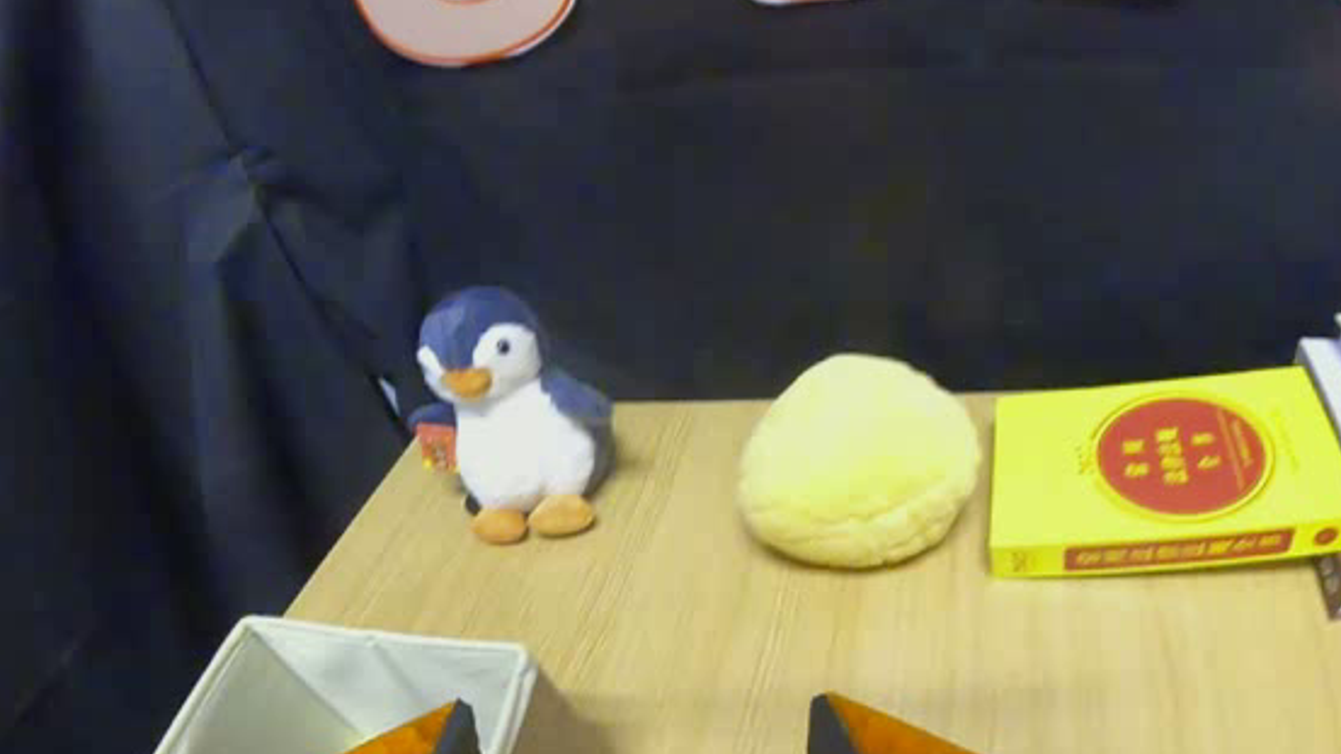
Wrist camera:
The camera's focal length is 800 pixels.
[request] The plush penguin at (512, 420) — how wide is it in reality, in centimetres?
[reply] That'd be about 12.4 cm.
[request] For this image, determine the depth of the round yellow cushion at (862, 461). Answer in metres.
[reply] The round yellow cushion at (862, 461) sits about 0.492 m away.
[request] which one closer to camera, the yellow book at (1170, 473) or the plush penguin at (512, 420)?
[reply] It's the yellow book.
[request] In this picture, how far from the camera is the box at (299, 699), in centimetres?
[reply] About 42.8 cm from the camera.
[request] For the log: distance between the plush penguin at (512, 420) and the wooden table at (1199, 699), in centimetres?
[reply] It comes to 54.6 cm.
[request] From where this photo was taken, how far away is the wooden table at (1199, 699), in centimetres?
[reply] Its depth is about 35.7 cm.
